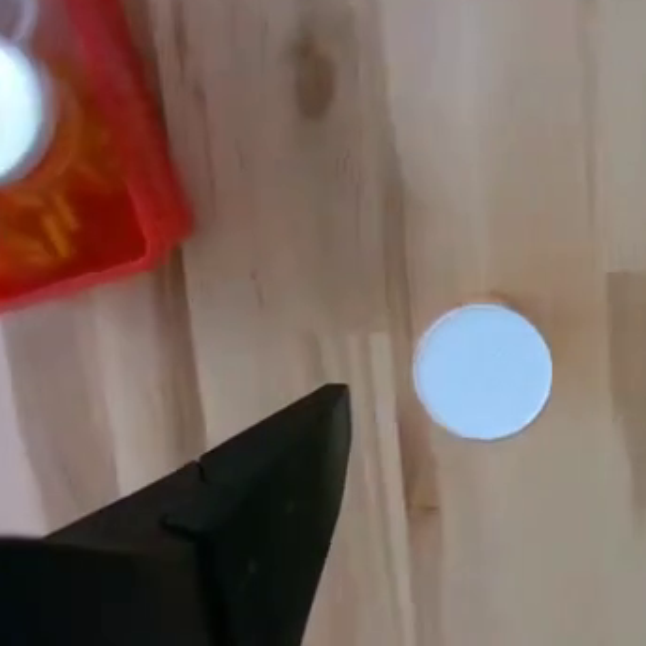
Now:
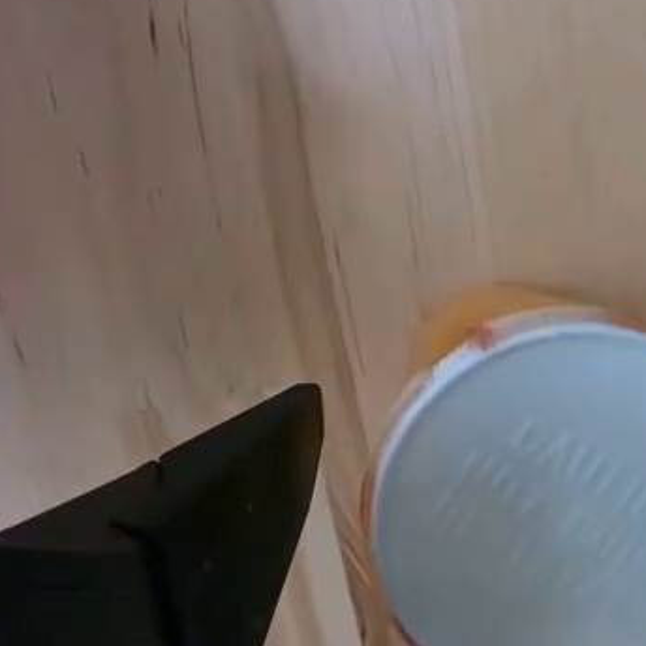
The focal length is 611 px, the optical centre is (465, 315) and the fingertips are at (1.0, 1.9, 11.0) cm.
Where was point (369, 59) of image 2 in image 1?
[435, 183]
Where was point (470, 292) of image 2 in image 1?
[475, 296]
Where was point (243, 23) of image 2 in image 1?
[382, 164]
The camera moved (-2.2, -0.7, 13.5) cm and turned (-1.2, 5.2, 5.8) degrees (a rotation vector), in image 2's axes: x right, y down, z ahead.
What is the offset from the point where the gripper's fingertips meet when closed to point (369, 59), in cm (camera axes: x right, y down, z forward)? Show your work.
In image 1: (435, 183)
Lens distortion: small
Corrected for the turn = (435, 183) rotated by (1.2, -5.2, -5.8) degrees = (365, 175)
Parallax in y = 175 - 59 = 116 px
Pixels from centre = 175 - 315 = -140 px
Depth = (focal length * move down - pixels from centre * move ahead) / parallax = (611 * (-0.7) - (-140) * 13.5) / 116 = (-427.7 - (-1890)) / 116 = 1462.3 / 116 = 12.6 cm
Right of the camera = (x - centre x) * depth / focal length = (369 - 465) * 12.6 / 611 = -2.0 cm
Down from the camera = (y - centre y) * depth / focal length = (59 - 315) * 12.6 / 611 = -5.3 cm
From the fingertips = (right, down, depth) - fingertips = (-2.0, -5.3, 12.6) - (1.0, 1.9, 11.0) = (-3.0, -7.2, 1.6) cm
Would the fingertips close on that exact spot? no
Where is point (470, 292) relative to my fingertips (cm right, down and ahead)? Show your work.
In image 1: (475, 296)
Lens distortion: small
Corrected for the turn = (475, 296) rotated by (1.2, -5.2, -5.8) degrees = (417, 285)
Parallax in x = 417 - 470 = -53 px
Pixels from centre = 417 - 465 = -48 px
Depth = (focal length * move right - pixels from centre * move ahead) / parallax = (611 * (-2.2) - (-48) * 13.5) / (-53) = (-1344.2 - (-648)) / (-53) = -696.2 / (-53) = 13.1 cm
Right of the camera = (x - centre x) * depth / focal length = (470 - 465) * 13.1 / 611 = 0.1 cm
Down from the camera = (y - centre y) * depth / focal length = (292 - 315) * 13.1 / 611 = -0.5 cm
From the fingertips = (right, down, depth) - fingertips = (0.1, -0.5, 13.1) - (1.0, 1.9, 11.0) = (-0.9, -2.4, 2.1) cm
Would the fingertips close on that exact spot? no
